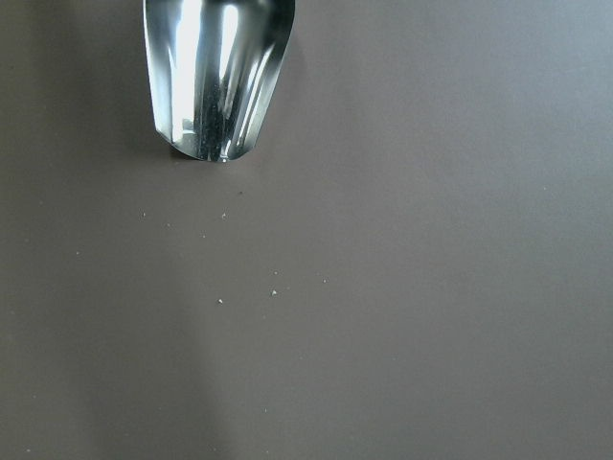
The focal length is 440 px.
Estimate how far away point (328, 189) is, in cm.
32.8
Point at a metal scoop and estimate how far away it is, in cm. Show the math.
Location: (215, 52)
Edges: (149, 80), (276, 80)
Size in the image = 276 - 149 = 127 px
Physical size ~ 8.3 cm
Distance from the camera = focal length * physical size / size in the image = 440 * 8.3 / 127 = 28.8 cm
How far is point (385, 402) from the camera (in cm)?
33.3
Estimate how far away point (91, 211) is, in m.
0.32
